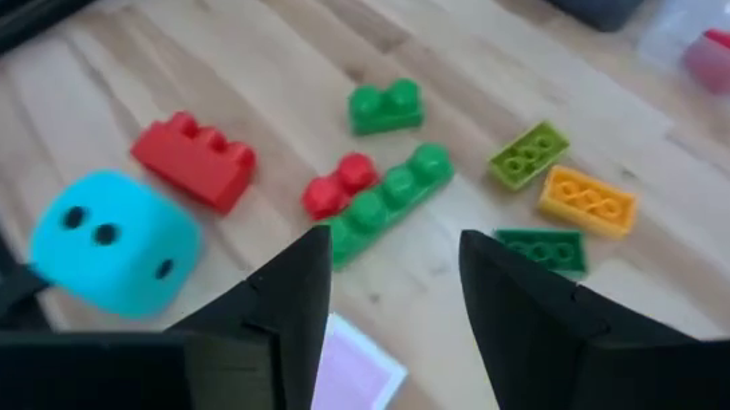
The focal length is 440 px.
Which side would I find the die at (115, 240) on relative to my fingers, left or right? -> left
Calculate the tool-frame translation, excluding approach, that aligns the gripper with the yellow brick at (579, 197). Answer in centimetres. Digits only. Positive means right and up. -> 15.9, -7.9
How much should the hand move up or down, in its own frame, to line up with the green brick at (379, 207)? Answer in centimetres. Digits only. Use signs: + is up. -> -8.3
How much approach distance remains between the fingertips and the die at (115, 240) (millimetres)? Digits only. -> 153
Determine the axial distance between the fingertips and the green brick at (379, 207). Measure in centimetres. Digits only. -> 19.8
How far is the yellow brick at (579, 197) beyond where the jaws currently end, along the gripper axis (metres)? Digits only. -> 0.207
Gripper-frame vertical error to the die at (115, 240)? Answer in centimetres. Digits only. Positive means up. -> -8.6
